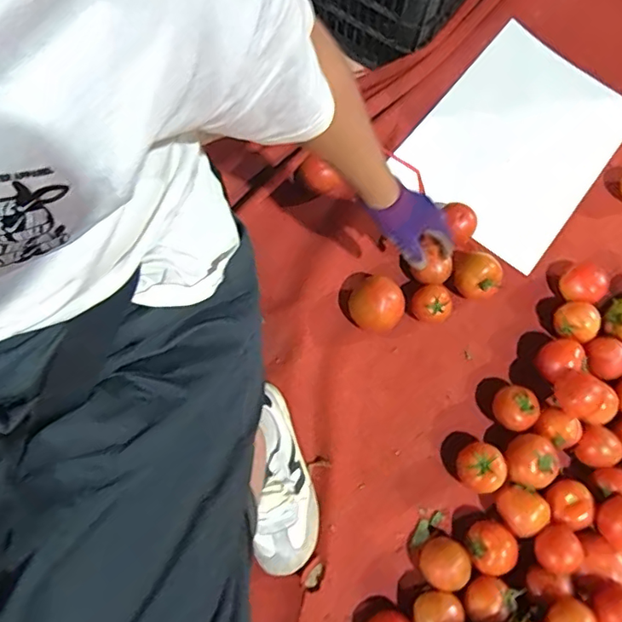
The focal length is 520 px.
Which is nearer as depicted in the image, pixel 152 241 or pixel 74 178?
pixel 74 178

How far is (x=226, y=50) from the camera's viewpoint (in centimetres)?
21.6

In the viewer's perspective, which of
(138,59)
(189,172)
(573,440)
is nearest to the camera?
(138,59)

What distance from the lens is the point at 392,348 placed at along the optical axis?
2.653 feet

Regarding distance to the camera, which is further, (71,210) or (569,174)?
(569,174)

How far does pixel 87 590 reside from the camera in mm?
356

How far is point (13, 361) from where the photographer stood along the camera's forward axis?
37.3 cm

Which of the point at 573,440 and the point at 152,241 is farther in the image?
the point at 573,440

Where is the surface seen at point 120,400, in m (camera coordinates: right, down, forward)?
(-0.148, 0.069, 0.403)

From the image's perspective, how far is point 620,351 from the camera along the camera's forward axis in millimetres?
759

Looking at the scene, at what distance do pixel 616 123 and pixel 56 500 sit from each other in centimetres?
108.3

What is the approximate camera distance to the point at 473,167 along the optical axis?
3.546 ft

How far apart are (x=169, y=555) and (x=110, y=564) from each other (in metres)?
0.043

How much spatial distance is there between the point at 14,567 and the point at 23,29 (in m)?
0.365

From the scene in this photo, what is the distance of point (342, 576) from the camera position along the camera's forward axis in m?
0.692

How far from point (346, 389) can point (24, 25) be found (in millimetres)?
662

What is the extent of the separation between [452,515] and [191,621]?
446mm

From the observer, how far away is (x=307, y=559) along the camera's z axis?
67.8 centimetres

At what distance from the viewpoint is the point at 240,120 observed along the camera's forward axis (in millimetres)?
298

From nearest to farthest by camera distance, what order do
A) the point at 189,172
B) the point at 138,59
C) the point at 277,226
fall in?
the point at 138,59 → the point at 189,172 → the point at 277,226

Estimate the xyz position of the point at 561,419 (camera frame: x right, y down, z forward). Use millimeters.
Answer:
(346, 150, 717)

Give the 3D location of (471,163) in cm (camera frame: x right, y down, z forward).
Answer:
(33.4, -30.7, 107.9)

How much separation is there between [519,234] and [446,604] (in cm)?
72.2
